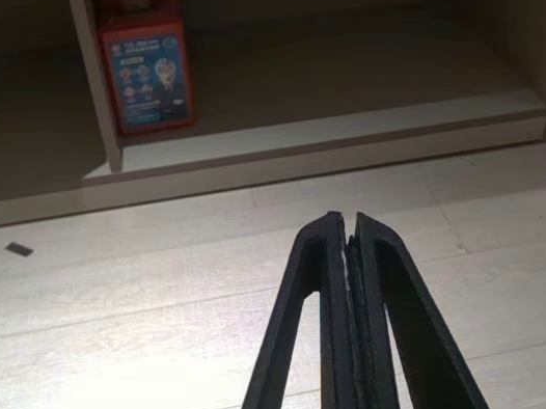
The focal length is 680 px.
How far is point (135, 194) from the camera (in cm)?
114.9
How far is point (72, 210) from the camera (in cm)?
114.2
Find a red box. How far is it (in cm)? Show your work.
Position in the image: (140, 37)
Opposite edges: (136, 14), (159, 129)
Size in the image = √((159 − 136)² + (129 − 14)²) = 117 px
Actual size ≈ 19.2 cm
Distance from the camera = focal length × actual size ÷ size in the image = 680 × 19.2 ÷ 117 = 111.6 cm
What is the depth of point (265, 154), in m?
1.159
